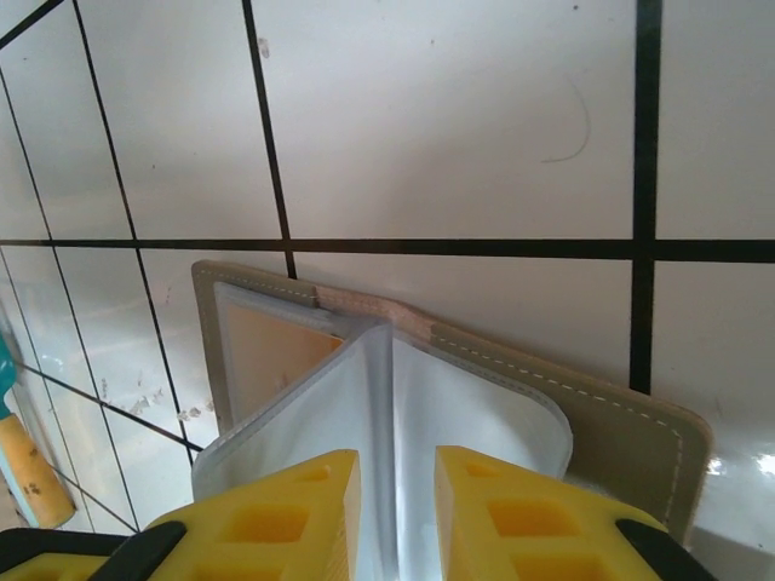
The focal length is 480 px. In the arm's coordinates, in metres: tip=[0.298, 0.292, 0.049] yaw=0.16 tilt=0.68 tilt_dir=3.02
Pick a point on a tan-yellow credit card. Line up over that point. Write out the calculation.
Tan-yellow credit card: pixel (273, 351)
Spot straight below the gripper: (476, 404)
Gap right in the image ≈ -0.077 m
Gap up in the image ≈ -0.004 m
Image right, in the arm's axes = (cos(yaw), sin(yaw)) = (cos(0.16), sin(0.16)) = (0.987, 0.159)
Image up, in the arm's axes = (-sin(yaw), cos(yaw)) = (-0.159, 0.987)
Move = gap right × image right + gap up × image up = -0.077 × (0.987, 0.159) + (-0.004) × (-0.159, 0.987) = (-0.075, -0.016) m
Goal = tip + move = (0.298, 0.292) + (-0.075, -0.016) = (0.223, 0.276) m
Distance to move = √((-0.075)² + (-0.016)²) = 0.077 m
Already lined up (within 0.02 m)? 0.077 ≥ 0.02, so no
